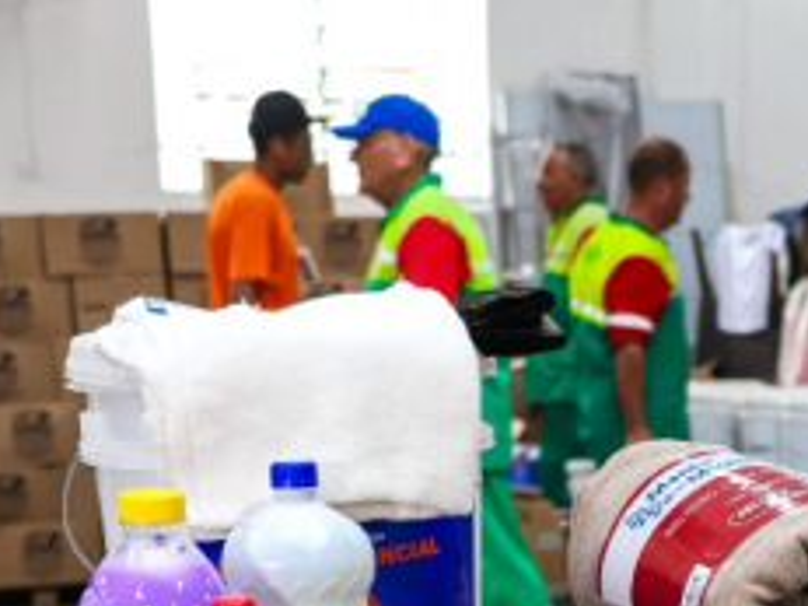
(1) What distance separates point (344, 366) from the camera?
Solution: 185cm
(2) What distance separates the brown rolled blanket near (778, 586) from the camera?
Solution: 171cm
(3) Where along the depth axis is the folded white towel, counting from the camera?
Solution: 182cm
